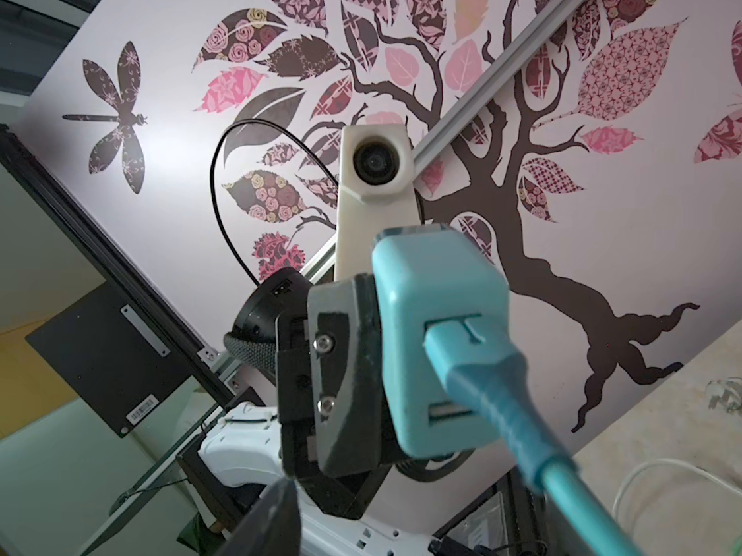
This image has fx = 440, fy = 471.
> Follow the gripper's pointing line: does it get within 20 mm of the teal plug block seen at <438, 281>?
No.
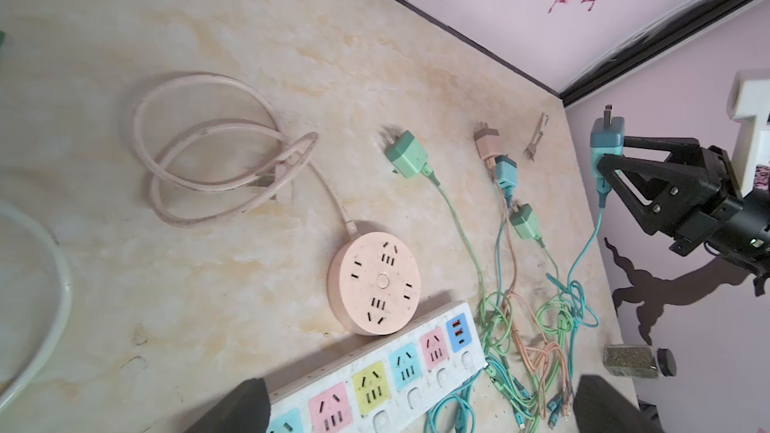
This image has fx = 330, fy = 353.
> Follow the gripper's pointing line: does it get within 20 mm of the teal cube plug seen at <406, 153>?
No.
